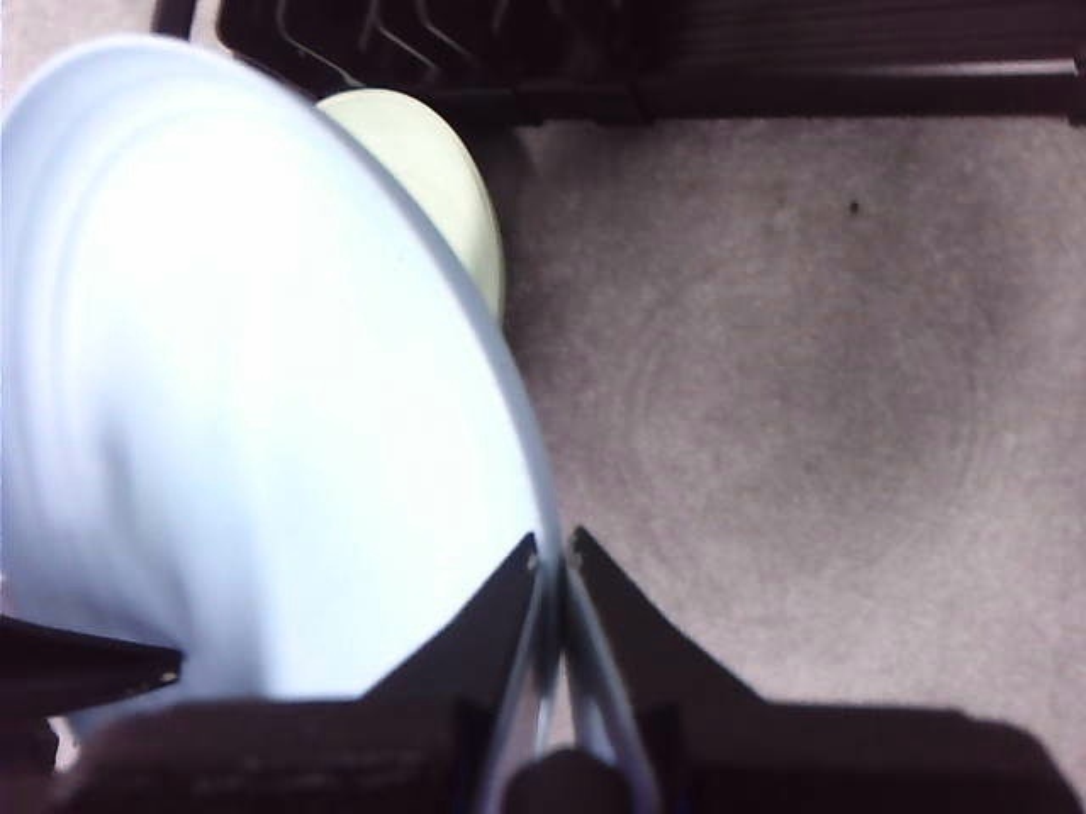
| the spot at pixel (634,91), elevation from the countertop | 0.022 m |
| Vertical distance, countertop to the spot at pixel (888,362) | 0.000 m |
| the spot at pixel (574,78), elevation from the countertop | 0.027 m |
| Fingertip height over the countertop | 0.141 m |
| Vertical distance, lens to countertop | 0.255 m |
